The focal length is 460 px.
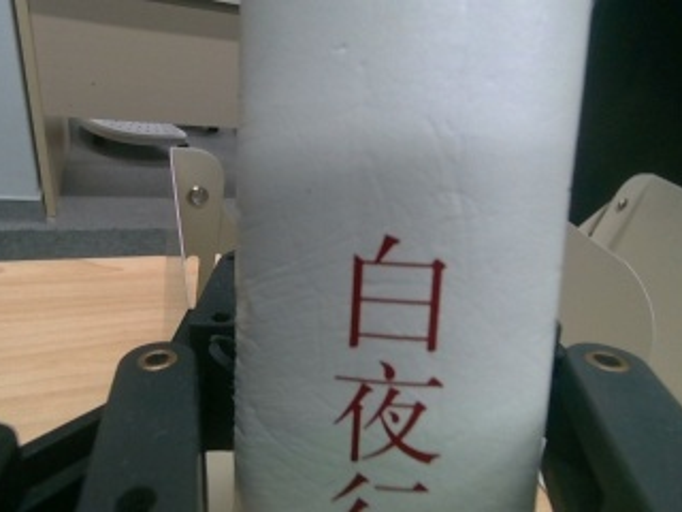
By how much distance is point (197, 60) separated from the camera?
4.151 ft

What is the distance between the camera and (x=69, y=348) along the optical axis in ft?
0.95

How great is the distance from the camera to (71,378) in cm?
27.3

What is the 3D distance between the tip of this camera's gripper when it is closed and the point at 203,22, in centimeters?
133.0

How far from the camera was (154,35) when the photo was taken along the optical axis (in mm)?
1178

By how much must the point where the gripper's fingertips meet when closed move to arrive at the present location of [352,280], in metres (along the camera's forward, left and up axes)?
(-0.054, -0.001, 0.004)

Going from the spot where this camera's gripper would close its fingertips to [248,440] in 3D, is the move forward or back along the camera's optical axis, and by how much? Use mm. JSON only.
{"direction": "back", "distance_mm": 45}

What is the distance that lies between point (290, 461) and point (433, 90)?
54 mm

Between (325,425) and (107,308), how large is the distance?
0.31 metres

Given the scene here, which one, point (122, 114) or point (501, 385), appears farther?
point (122, 114)

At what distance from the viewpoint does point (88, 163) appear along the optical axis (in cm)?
160.3

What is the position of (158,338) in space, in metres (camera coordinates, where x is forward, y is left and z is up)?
(0.316, 0.129, -0.058)

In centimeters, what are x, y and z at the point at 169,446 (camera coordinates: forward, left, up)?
(5.5, 2.1, -2.4)

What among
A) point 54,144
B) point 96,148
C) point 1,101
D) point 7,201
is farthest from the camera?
point 96,148

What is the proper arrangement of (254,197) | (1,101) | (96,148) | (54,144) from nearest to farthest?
(254,197) < (1,101) < (54,144) < (96,148)

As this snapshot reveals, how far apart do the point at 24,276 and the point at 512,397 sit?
0.37 m

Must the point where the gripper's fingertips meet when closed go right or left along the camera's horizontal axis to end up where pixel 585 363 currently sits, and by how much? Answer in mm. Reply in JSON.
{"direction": "right", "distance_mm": 37}

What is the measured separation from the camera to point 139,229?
4.478 feet

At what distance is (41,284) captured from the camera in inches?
12.91

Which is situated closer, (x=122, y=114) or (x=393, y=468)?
(x=393, y=468)

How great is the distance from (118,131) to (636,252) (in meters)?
1.73

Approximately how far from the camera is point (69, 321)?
1.008 feet

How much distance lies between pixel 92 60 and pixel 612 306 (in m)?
1.31

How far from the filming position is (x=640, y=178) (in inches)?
12.51

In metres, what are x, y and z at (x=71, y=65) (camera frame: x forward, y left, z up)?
(1.130, 0.694, 0.491)

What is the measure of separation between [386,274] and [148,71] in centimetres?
137.8

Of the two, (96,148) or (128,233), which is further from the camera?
(96,148)
